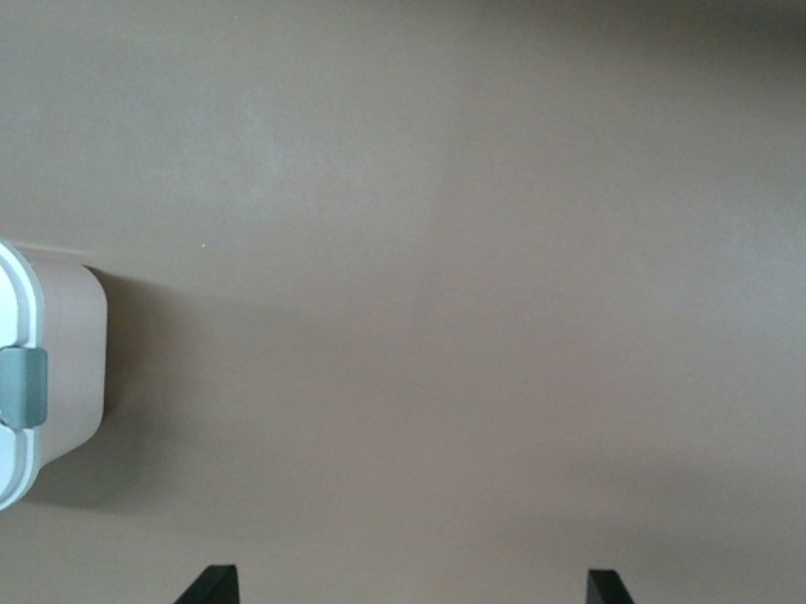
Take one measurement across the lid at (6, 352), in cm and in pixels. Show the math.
Real size ~ 21.5 cm
Edges: (6, 243), (6, 506)
Size in the image = 506 - 243 = 263 px
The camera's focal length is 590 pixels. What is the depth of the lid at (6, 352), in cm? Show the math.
Distance = focal length * real size / size in the image = 590 * 21.5 / 263 = 48.2 cm
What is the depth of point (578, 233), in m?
0.591
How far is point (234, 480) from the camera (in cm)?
63.8
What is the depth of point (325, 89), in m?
0.577
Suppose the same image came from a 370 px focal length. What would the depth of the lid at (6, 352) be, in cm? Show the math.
Distance = focal length * real size / size in the image = 370 * 21.5 / 263 = 30.2 cm
